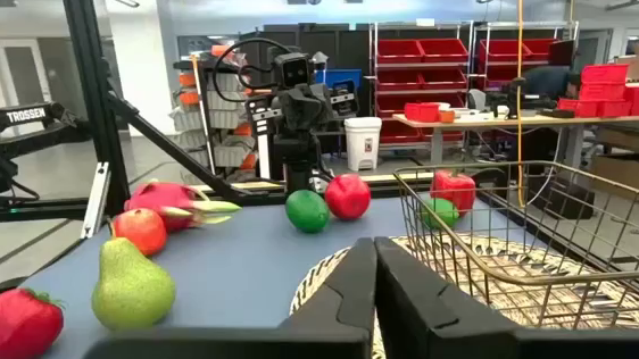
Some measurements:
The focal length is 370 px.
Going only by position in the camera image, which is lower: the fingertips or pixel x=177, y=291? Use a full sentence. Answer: In the camera image, pixel x=177, y=291 appears lower than the fingertips.
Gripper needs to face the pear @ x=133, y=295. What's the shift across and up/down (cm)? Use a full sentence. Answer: Depth aside, aligning with the pear @ x=133, y=295 needs a move of 20.8 cm left and 16.8 cm down.
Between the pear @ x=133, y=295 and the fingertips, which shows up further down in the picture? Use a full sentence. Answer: In the picture, the pear @ x=133, y=295 appears further down.
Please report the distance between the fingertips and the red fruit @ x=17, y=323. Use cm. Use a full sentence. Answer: Measured from the fingertips, the red fruit @ x=17, y=323 is 37.9 cm away.
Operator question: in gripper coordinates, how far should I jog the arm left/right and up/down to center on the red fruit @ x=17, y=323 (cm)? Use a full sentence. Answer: In the gripper frame, pointing the fingers straight at the red fruit @ x=17, y=323 calls for a shift of 29.5 cm left and 17.2 cm down.
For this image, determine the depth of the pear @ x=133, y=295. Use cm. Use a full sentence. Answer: From the lens, the pear @ x=133, y=295 is about 35.5 cm away.
